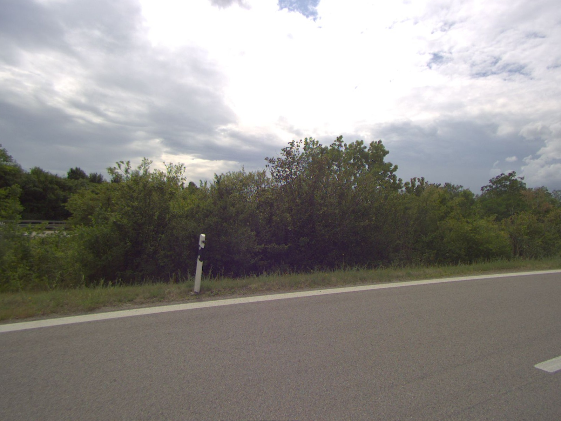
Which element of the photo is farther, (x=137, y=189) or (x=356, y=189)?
(x=356, y=189)

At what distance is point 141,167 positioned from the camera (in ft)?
45.9

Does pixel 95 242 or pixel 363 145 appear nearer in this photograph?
pixel 95 242

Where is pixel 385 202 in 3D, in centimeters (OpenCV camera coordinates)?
(431, -29, 1436)

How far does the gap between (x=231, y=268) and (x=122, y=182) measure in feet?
16.2

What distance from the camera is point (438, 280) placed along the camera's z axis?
7.96 meters

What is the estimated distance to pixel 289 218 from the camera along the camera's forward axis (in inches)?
515

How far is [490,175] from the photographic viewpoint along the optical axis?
241 ft

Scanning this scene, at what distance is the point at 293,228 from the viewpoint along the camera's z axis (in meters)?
13.4

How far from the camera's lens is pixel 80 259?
434 inches

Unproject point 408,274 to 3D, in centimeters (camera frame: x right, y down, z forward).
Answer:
(309, 149, 843)

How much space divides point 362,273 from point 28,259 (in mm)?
11574

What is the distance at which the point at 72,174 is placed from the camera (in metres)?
70.2

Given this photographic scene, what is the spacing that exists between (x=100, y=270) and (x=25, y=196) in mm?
54901

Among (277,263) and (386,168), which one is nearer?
(277,263)

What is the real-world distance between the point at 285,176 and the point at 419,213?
26.2ft

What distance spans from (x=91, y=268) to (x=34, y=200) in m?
53.8

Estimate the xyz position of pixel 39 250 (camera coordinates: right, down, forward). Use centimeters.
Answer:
(-779, 124, 1089)

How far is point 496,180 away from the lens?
7090 centimetres

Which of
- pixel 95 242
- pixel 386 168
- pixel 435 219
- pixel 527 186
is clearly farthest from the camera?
pixel 527 186

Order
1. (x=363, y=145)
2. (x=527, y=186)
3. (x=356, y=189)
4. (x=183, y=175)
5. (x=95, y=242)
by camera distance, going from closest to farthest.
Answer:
(x=95, y=242)
(x=356, y=189)
(x=183, y=175)
(x=363, y=145)
(x=527, y=186)

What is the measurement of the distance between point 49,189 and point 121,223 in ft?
183

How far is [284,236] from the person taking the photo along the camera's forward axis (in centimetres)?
1379
